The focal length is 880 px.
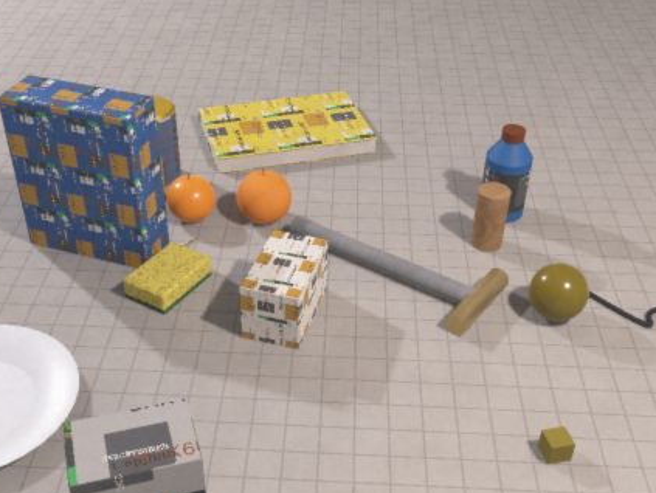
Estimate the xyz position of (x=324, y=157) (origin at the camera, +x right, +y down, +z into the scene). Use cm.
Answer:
(-0.5, -13.2, 131.2)

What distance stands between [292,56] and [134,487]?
112.2 centimetres

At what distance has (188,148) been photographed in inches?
52.47

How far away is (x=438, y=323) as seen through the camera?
3.324 feet

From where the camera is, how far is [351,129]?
4.393 ft

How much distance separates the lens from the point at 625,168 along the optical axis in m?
1.307

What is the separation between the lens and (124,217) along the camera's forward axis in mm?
1043

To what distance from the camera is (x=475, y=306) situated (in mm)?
1001

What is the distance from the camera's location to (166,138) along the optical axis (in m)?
1.200

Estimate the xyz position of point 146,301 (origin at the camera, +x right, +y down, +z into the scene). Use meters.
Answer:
(-0.212, 0.064, 1.018)

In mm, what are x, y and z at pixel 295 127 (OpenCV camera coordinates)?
(-50, -179, 1340)

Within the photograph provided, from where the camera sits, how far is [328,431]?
34.36 inches

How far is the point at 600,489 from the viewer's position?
0.823m
